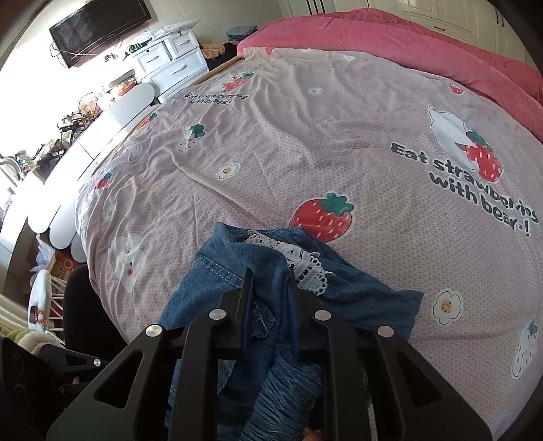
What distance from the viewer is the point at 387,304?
117 mm

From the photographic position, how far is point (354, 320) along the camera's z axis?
118mm

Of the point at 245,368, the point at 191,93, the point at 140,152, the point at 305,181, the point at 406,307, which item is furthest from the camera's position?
the point at 191,93

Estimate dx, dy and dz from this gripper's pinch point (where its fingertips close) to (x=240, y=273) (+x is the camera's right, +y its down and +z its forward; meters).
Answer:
(-0.020, -0.004, 0.003)

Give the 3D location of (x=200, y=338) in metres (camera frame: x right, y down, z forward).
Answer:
(-0.024, 0.040, 0.062)

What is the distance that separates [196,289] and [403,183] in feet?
0.755

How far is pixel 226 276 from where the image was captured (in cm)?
13.7

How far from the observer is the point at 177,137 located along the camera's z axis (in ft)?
1.216

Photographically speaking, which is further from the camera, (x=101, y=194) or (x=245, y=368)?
(x=101, y=194)

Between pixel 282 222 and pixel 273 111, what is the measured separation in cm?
23.1

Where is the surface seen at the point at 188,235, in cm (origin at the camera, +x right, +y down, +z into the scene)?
(-9.7, 1.4, 23.5)

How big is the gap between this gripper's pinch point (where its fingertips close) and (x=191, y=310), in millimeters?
64

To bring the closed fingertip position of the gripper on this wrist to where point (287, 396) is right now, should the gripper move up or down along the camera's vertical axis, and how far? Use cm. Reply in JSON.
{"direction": "down", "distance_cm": 4.5}

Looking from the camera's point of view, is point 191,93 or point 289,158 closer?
point 289,158

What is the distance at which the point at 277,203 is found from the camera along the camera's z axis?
0.232 metres

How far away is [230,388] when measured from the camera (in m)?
0.086

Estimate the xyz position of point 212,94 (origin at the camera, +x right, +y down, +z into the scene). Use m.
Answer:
(-0.157, -0.354, 0.476)

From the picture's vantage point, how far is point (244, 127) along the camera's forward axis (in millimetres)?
329

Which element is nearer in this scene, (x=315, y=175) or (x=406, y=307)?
(x=406, y=307)

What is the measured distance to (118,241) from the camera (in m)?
0.270

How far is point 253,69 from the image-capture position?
1.726 feet

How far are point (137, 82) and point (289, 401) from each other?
1673 mm

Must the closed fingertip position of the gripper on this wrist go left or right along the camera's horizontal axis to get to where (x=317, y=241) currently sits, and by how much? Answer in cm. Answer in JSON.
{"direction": "right", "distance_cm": 4.2}

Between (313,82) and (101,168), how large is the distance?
599 millimetres

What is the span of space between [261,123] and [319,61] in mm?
325

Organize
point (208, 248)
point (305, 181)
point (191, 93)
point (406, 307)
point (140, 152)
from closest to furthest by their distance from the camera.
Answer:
point (406, 307)
point (208, 248)
point (305, 181)
point (140, 152)
point (191, 93)

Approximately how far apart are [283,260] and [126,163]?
18.21 inches
